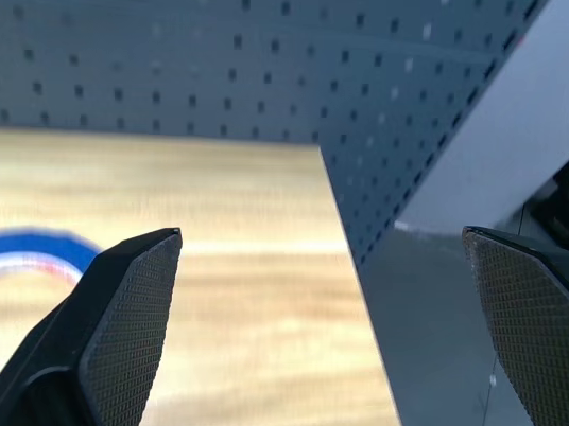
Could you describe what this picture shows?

A blurry view past two dark, textured gripper fingers shows a light wooden surface with a curved blue object at its left edge, and a grey panel full of holes behind it.

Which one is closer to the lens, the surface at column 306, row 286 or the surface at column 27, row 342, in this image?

the surface at column 27, row 342

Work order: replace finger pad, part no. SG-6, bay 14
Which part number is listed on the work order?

The part number listed is SG-6.

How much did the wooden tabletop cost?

Can't tell from a photo

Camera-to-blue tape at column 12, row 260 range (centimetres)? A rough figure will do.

25 centimetres

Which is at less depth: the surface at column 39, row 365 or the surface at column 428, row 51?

the surface at column 39, row 365

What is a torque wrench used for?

Tightening bolts to a set torque

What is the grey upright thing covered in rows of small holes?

A perforated panel, like a pegboard

